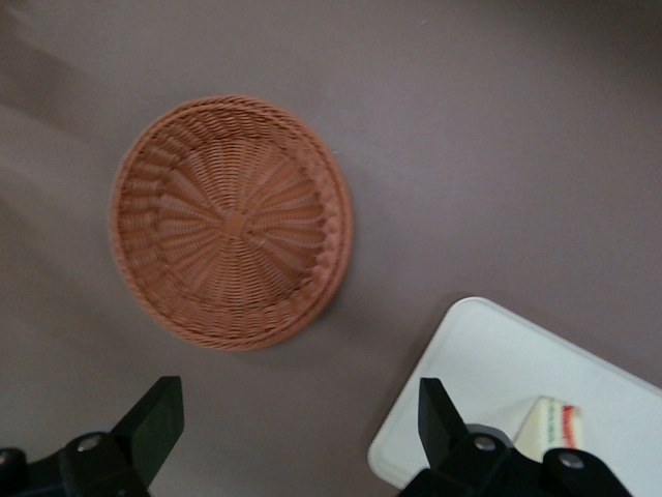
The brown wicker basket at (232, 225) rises 2.3 inches from the tabletop.
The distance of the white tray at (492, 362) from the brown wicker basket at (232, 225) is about 14.4 inches.
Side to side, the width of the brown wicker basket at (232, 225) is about 11.3 inches.
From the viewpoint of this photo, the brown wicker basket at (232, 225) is 19.8 inches away.
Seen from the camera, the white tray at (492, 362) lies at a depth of 19.3 inches.
